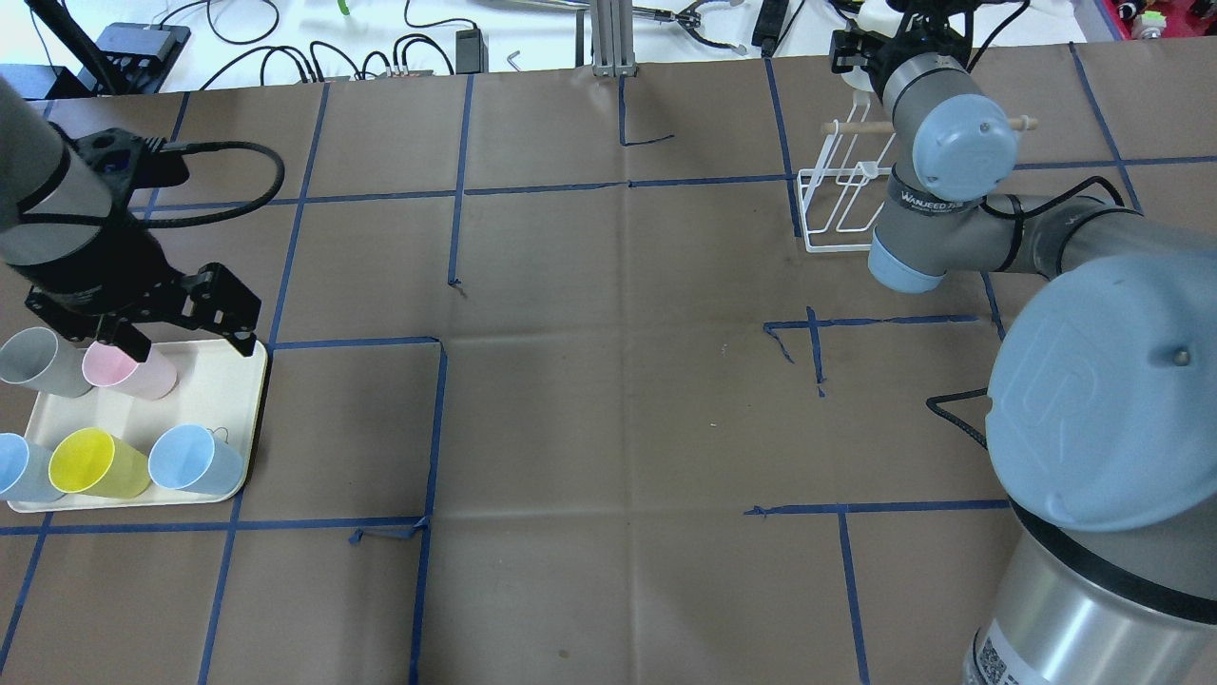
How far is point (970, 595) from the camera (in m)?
0.732
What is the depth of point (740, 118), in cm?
102.7
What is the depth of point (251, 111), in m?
1.090
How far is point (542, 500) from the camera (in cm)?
79.7
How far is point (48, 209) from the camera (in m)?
0.392
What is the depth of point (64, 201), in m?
0.398
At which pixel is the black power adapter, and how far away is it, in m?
(471, 50), 1.210 m
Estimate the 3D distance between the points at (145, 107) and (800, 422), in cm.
115.2
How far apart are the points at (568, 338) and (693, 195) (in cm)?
28.6
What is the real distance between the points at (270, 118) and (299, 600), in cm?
76.1
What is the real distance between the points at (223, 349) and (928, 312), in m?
0.945
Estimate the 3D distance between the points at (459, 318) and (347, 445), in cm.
21.7
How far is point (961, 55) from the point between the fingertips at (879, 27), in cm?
18.4
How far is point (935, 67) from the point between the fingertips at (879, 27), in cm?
22.3
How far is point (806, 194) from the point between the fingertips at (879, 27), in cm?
22.4
